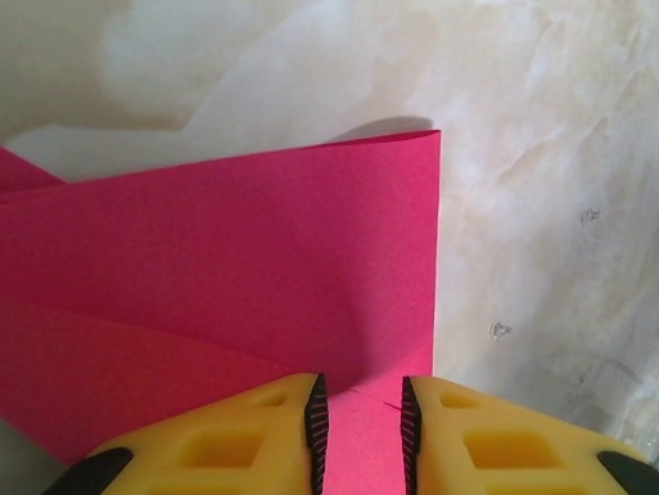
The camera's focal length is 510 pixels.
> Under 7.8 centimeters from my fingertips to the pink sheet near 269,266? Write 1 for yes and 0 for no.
1
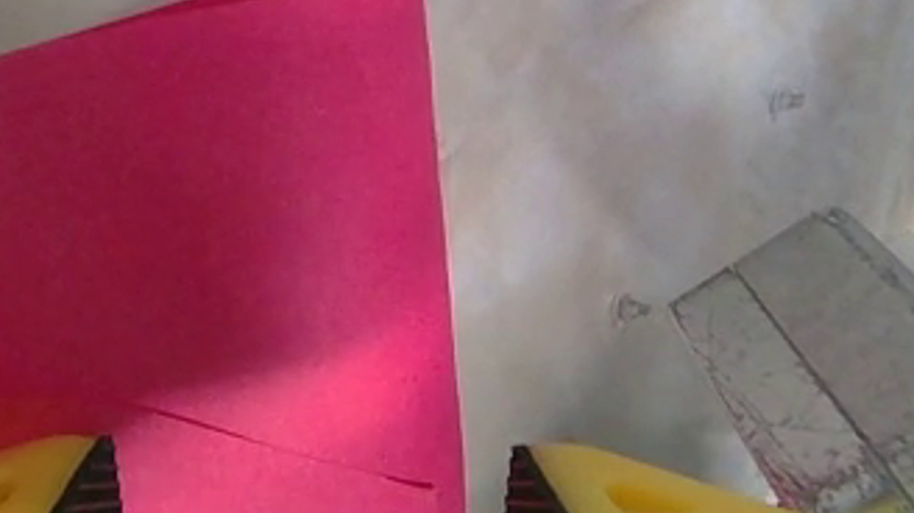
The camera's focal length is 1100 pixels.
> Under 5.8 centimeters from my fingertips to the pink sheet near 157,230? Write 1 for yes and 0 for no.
1
